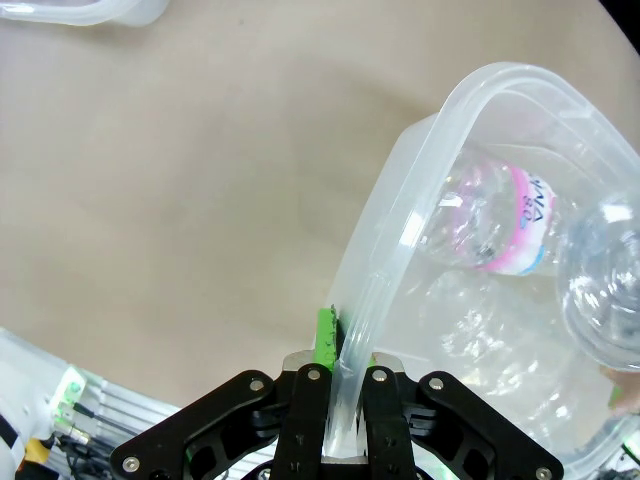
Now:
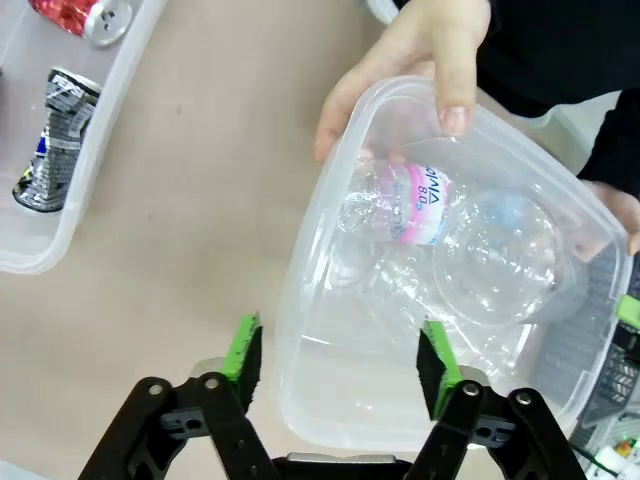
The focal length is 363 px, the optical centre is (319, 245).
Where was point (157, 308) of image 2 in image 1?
[230, 128]
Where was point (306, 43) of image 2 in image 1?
out of view
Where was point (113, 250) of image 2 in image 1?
[187, 56]
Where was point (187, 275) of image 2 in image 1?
[273, 91]
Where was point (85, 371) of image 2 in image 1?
[124, 207]
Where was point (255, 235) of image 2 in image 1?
[358, 57]
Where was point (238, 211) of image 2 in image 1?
[342, 29]
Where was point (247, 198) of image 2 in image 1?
[353, 17]
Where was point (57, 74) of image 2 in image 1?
out of view
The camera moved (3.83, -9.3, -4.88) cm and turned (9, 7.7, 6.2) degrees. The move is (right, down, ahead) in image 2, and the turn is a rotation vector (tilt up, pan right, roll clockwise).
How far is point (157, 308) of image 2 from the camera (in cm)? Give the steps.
Same point in image 1: (230, 128)
Lens distortion: too large to triangulate
Depth by eye: about 29.8 cm
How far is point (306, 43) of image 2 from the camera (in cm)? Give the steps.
Same point in image 1: out of view, so can't triangulate
Depth by eye: about 30.6 cm
